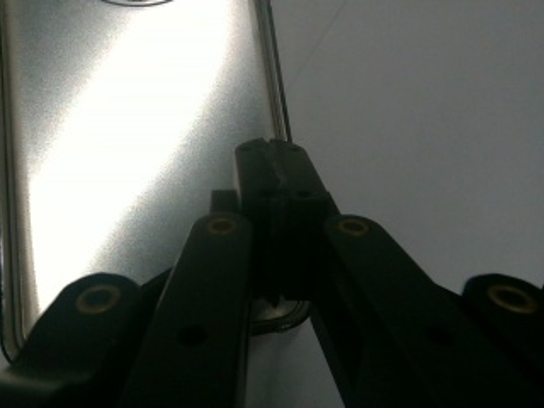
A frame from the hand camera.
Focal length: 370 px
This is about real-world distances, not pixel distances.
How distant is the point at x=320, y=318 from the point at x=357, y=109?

7.8 centimetres

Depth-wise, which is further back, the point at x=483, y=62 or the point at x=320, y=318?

the point at x=483, y=62

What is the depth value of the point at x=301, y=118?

12.3 centimetres

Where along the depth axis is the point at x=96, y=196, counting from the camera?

10.1 centimetres

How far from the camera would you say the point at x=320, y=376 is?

11.0 centimetres

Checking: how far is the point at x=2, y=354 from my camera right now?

8.9 centimetres

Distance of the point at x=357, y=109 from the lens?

12.9 centimetres

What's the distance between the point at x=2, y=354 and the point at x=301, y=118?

10.9 centimetres

